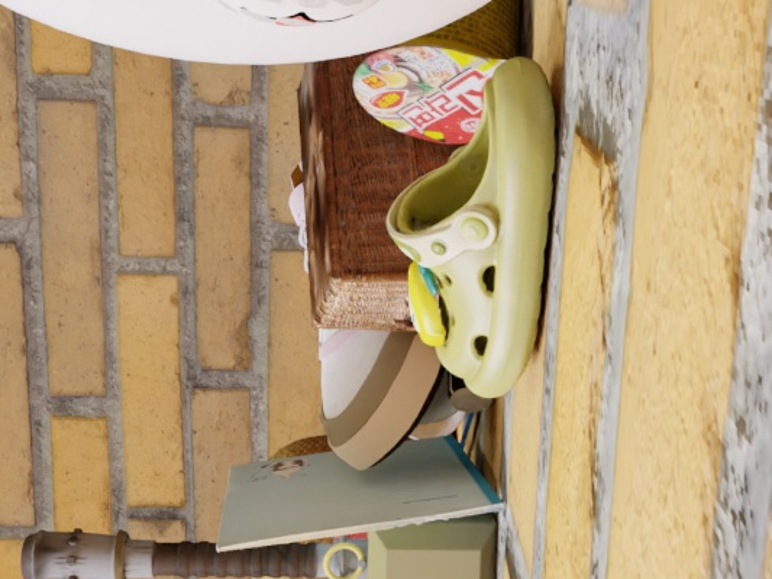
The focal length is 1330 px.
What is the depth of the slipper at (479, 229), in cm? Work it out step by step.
Opposite edges: (515, 58), (479, 398)
Actual span across the line of sight ≈ 17.5 cm
Apparent span = sqrt((515 - 479)^2 + (398 - 58)^2) = 342 px
Depth = focal length * actual span / apparent span = 1330 * 17.5 / 342 = 68.1 cm
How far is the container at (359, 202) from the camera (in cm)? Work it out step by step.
Opposite edges: (362, 57), (375, 329)
Actual span across the line of sight ≈ 17.8 cm
Apparent span = sqrt((375 - 362)^2 + (329 - 57)^2) = 272 px
Depth = focal length * actual span / apparent span = 1330 * 17.8 / 272 = 87.0 cm
